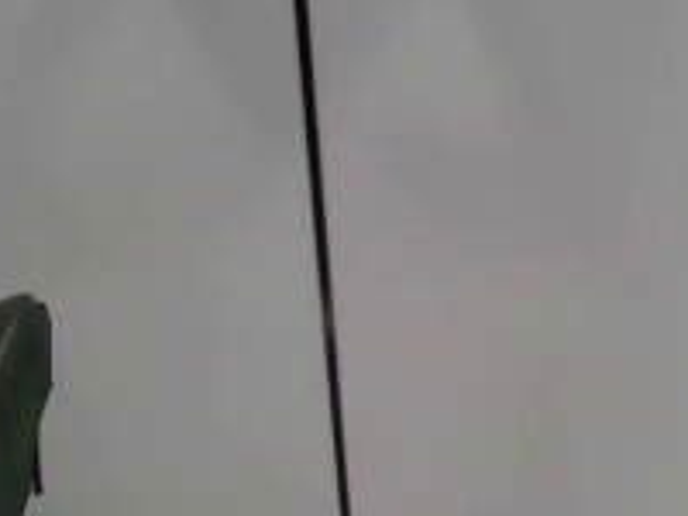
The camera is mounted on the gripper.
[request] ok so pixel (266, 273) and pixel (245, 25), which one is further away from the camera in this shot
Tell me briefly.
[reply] I'd go with pixel (266, 273).
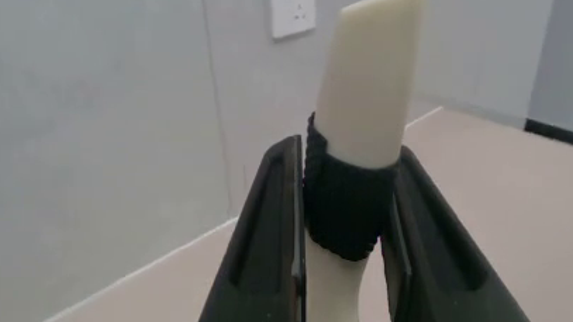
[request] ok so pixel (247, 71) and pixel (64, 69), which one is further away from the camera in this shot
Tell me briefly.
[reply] I'd go with pixel (247, 71).
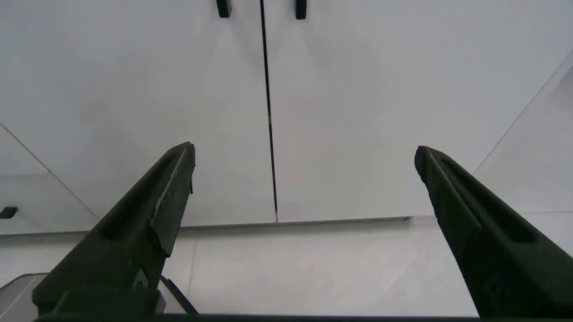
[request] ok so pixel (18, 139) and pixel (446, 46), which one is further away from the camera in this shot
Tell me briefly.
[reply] I'd go with pixel (18, 139).
